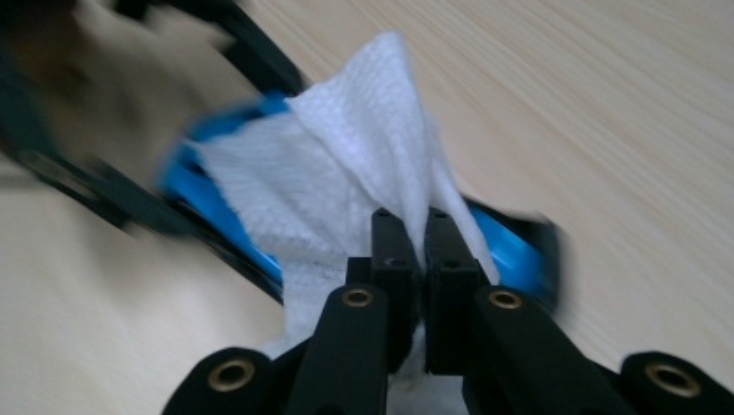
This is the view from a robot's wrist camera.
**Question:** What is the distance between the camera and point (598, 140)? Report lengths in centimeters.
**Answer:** 18.5 centimeters

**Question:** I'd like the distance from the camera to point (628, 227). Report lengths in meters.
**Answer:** 0.160 meters

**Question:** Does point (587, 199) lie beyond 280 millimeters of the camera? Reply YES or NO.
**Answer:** NO

